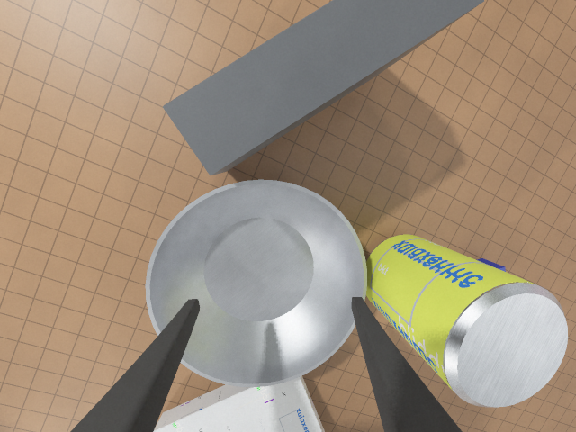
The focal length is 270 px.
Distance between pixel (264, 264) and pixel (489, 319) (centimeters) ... 15
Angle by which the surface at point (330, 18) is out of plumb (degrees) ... 90
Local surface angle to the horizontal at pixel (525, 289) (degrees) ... 43
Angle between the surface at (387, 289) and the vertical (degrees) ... 0
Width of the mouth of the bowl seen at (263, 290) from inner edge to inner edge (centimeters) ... 15
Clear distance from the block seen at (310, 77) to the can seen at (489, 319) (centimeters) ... 12
